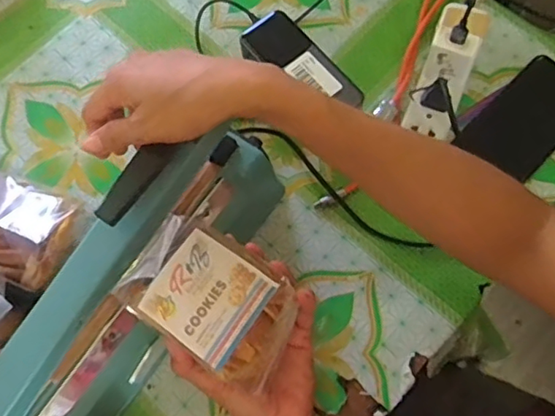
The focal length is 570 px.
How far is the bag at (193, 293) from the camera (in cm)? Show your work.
Opposite edges: (139, 254), (280, 356)
Actual size ≈ 12.4 cm
Size in the image = sqrt((280 - 139)^2 + (356 - 254)^2) = 174 px
Depth = focal length * actual size / size in the image = 570 * 12.4 / 174 = 40.6 cm
